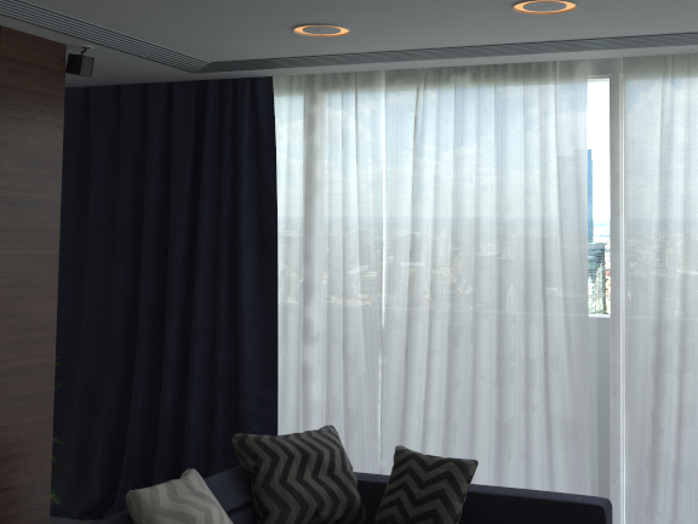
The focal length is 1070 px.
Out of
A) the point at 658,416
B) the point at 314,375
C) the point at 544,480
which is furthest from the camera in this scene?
the point at 314,375

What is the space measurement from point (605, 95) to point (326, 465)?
2.32m

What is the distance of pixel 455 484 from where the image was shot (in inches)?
192

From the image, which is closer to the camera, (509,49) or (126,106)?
(509,49)

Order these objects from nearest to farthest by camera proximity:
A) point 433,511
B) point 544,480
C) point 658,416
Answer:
point 433,511
point 658,416
point 544,480

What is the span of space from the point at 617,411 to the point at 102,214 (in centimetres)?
317

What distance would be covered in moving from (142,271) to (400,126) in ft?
5.74

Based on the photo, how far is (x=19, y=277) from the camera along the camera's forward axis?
4869mm

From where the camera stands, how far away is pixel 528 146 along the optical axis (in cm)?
548

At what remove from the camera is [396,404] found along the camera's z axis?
19.1 ft

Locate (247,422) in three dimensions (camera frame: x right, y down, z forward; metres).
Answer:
(-0.56, 0.88, 6.04)

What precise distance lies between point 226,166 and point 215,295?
73cm

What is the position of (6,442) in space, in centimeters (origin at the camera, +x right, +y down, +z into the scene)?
(-151, 79, 483)

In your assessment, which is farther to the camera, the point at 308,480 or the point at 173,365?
the point at 173,365

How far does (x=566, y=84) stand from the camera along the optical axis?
541cm

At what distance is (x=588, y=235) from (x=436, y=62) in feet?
3.87

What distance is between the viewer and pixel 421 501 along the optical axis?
15.9 ft

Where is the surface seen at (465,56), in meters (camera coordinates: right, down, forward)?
(0.58, -1.02, 5.23)

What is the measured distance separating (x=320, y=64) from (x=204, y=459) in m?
2.33

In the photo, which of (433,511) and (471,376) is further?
(471,376)

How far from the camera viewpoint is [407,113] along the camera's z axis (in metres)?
5.76

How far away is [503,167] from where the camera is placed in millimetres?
5499

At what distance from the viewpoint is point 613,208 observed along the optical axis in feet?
17.7
